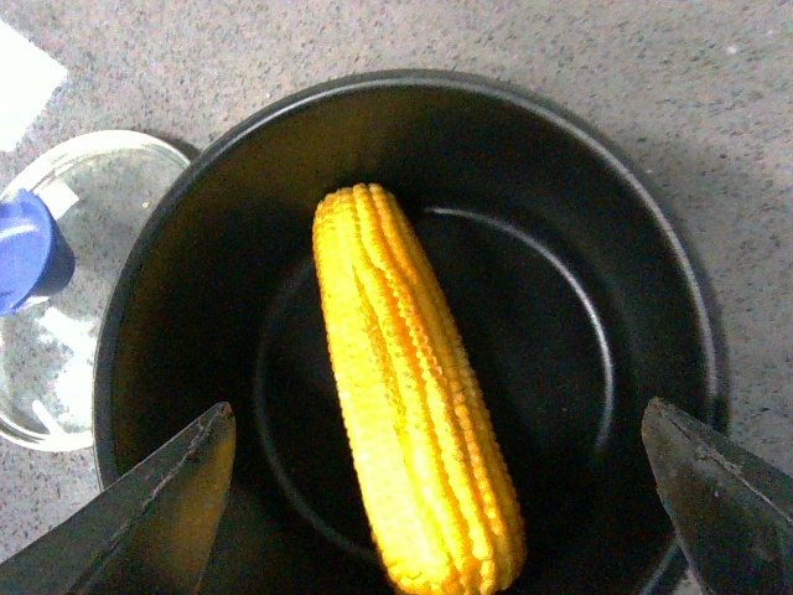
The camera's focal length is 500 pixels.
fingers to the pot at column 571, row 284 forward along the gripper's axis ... 3.8 inches
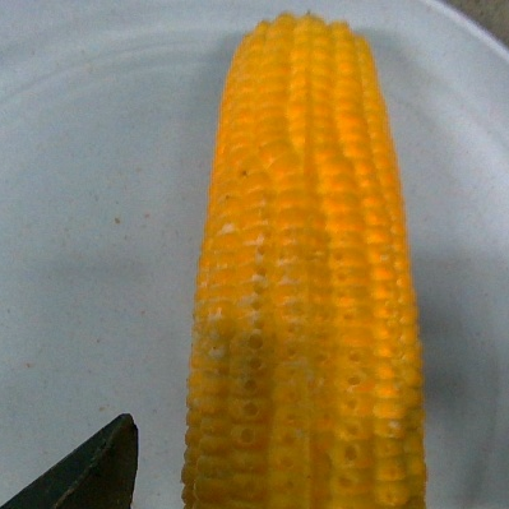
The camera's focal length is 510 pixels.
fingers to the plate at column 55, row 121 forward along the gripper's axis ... 2.8 inches
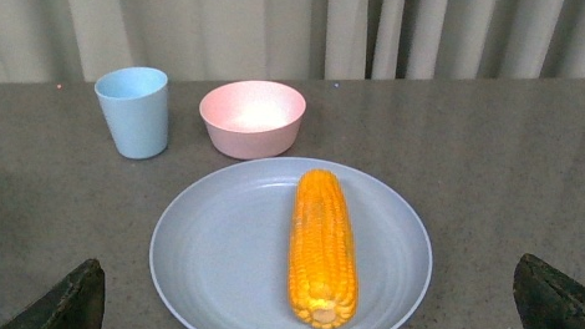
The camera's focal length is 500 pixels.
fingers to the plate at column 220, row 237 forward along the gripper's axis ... 10.5 inches
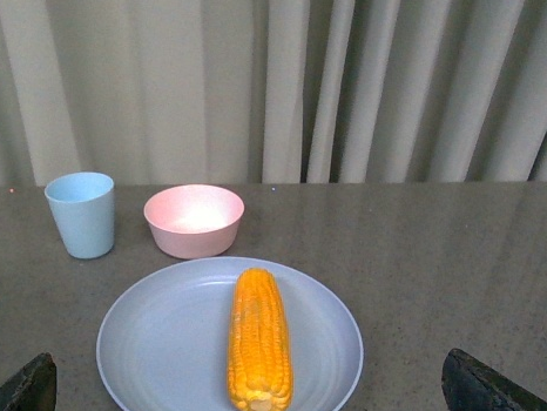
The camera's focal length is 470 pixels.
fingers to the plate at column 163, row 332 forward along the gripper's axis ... 10.4 inches
